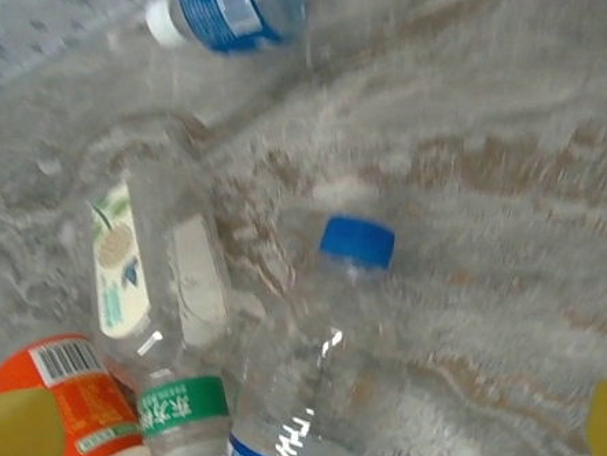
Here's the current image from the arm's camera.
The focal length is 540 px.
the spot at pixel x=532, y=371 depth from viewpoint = 21.0 centimeters
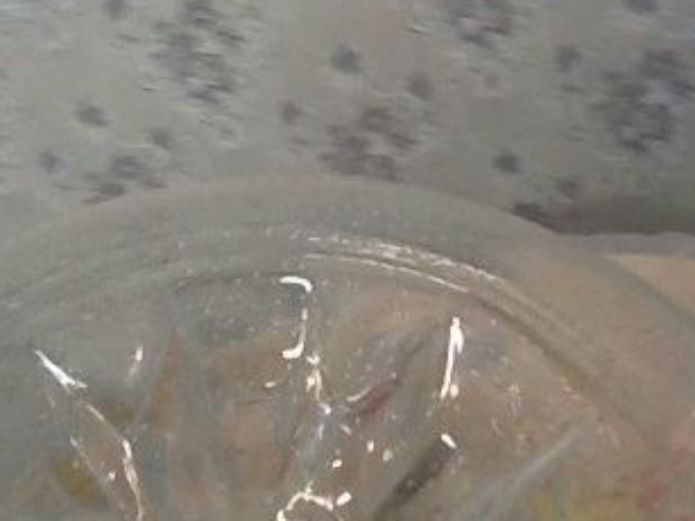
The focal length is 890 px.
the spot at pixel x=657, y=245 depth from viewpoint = 29.9 centimeters
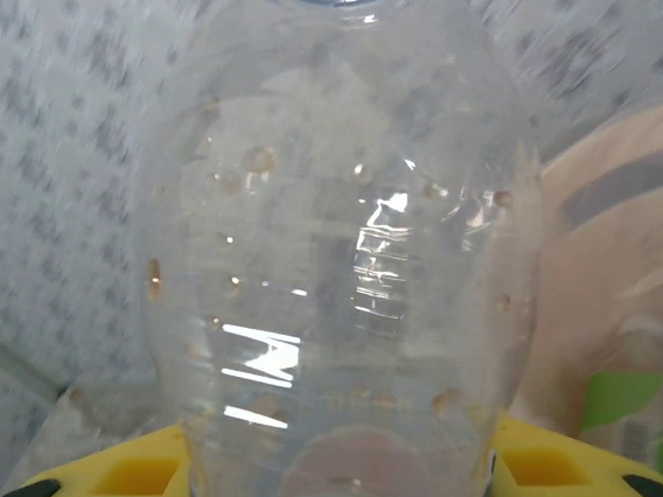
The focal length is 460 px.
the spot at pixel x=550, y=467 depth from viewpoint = 6.9 centimeters
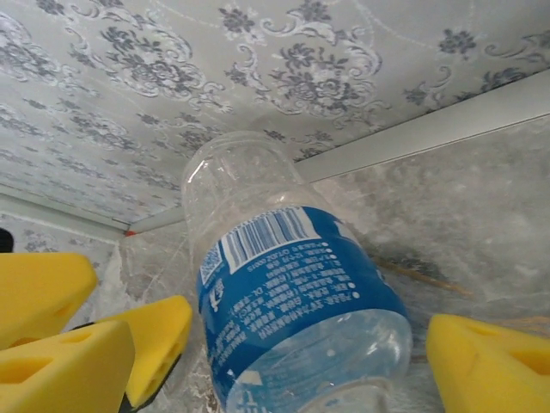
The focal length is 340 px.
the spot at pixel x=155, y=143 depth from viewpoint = 26.0 centimeters
